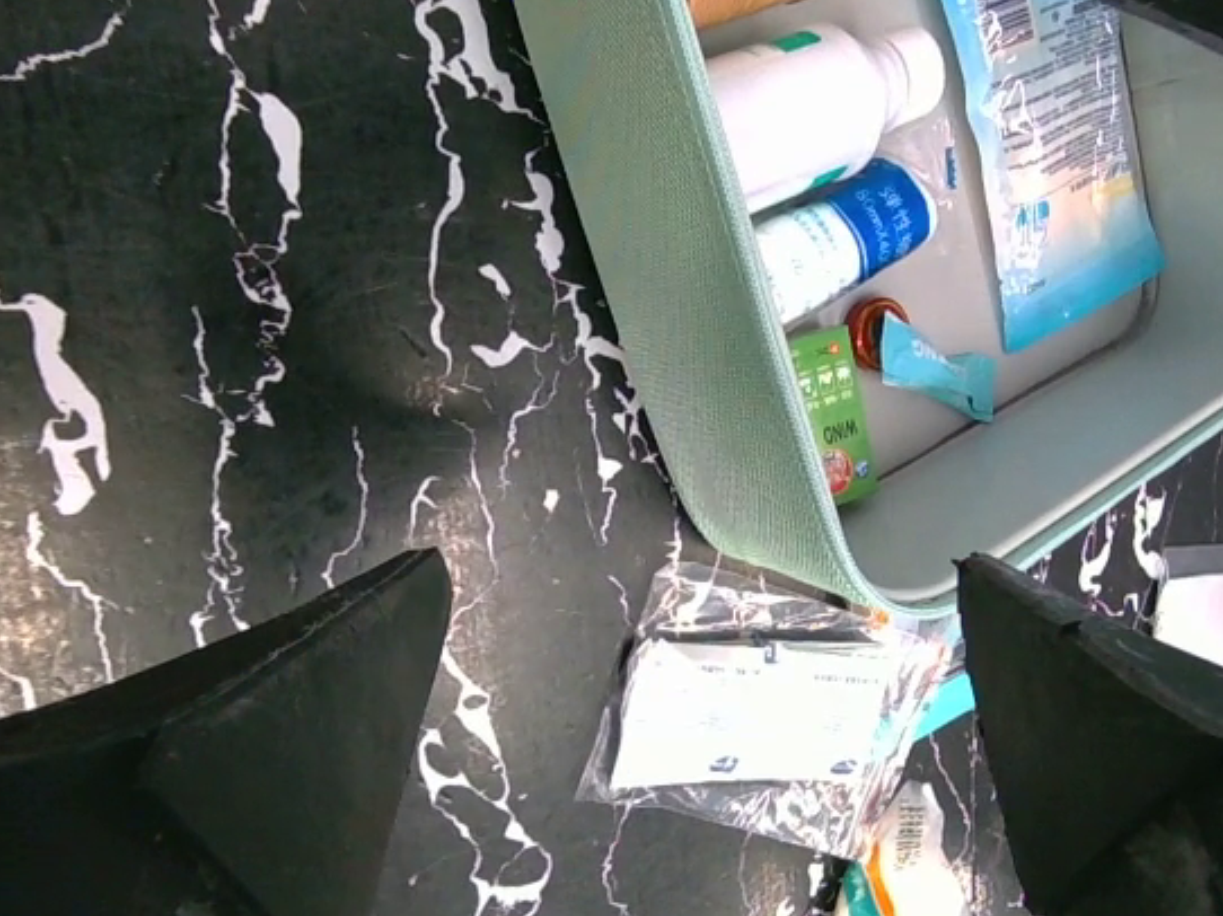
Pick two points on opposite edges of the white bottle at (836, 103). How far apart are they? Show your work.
True span: about 4.1 cm
Opposite edges: (812, 27), (857, 169)
Span in the image = sqrt((857 - 812)^2 + (169 - 27)^2) = 149 px
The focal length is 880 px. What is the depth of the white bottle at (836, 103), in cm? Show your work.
Depth = focal length * true span / span in the image = 880 * 4.1 / 149 = 24.2 cm
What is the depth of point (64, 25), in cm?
20.0
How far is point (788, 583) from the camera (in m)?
0.318
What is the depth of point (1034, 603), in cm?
11.6
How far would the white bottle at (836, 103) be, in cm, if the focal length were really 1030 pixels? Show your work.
Depth = focal length * true span / span in the image = 1030 * 4.1 / 149 = 28.3 cm
